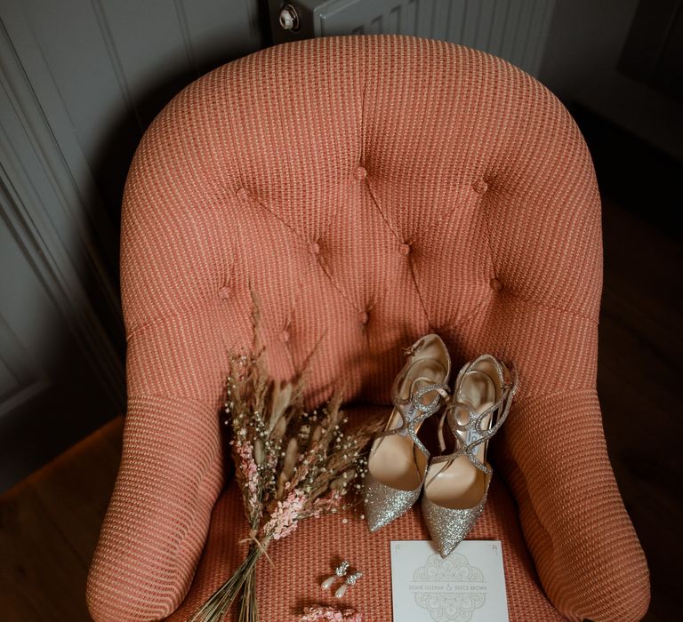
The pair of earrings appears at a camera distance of 110.5 cm.
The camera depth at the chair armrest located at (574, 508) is 106.1 cm.
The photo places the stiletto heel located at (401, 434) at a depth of 118.9 cm.
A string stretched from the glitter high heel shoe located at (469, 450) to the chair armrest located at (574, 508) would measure 14.5 cm.
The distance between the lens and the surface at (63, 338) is 140.2 cm.
